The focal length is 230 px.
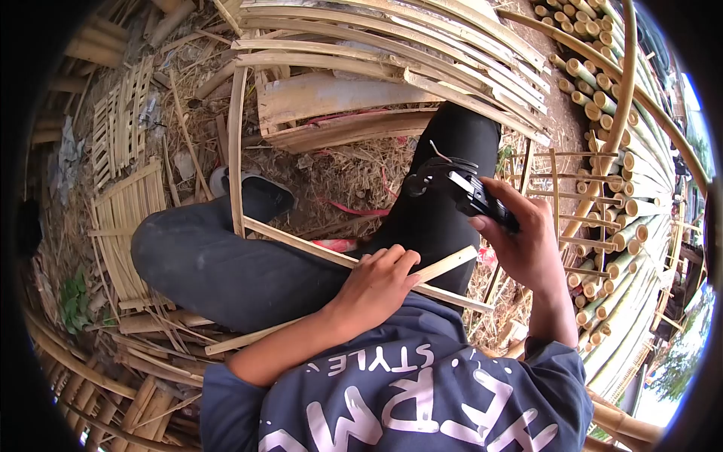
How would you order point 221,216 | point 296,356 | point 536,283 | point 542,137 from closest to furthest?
1. point 536,283
2. point 296,356
3. point 542,137
4. point 221,216

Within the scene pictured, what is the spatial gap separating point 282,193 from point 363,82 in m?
0.39

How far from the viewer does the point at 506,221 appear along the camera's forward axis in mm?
203

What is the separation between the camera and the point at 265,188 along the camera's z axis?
0.58m

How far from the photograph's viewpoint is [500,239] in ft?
0.64

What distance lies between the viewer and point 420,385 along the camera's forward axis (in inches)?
7.41

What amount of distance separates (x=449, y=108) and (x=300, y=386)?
439mm

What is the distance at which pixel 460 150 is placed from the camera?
0.31 meters

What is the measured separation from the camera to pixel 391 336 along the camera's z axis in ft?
0.97

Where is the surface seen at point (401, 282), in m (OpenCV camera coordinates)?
(0.043, 0.063, 0.290)

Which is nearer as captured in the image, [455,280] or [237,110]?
[237,110]

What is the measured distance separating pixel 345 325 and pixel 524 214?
0.765 feet

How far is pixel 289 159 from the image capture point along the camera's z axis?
69.3 centimetres

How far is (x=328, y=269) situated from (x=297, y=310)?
9.6cm

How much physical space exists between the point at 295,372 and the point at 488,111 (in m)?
0.45

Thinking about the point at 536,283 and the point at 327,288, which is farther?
the point at 327,288

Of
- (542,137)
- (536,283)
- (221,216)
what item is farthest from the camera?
(221,216)

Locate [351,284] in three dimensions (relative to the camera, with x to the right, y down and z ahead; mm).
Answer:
(-21, 66, 296)

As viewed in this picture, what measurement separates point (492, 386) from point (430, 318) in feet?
0.54

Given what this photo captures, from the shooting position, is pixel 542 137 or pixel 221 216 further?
pixel 221 216

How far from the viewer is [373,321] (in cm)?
28.3

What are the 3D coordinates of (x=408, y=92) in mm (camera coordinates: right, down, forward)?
(77, -262, 371)

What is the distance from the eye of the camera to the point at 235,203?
0.36 meters
